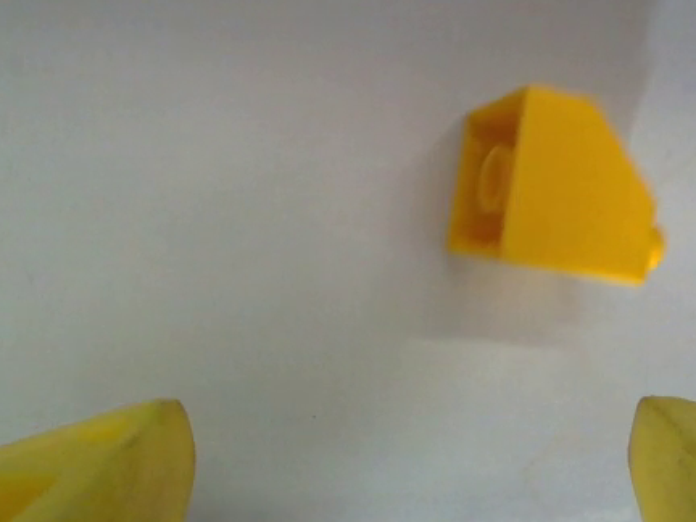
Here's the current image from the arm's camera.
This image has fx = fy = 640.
Along the gripper's forward direction, how far do the fingertips have left to the yellow brick? Roughly is fine.
Answer:
32 mm
Give the two-axis move, ignoring depth, that centers the gripper on the yellow brick. Roughly is fine.
Answer:
Right: 25 mm; up: 25 mm
